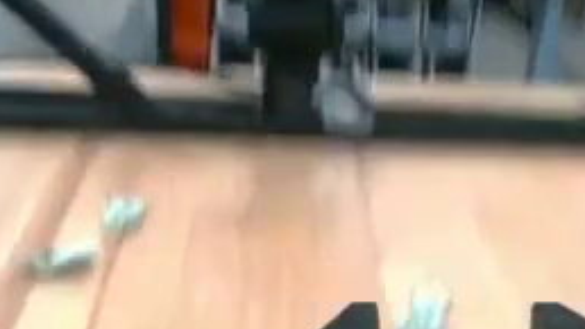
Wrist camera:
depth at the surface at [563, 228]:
60 centimeters
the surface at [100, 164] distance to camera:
68 centimeters
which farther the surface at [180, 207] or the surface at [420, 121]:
the surface at [420, 121]
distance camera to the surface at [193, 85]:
82 centimeters
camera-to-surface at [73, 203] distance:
61 centimeters
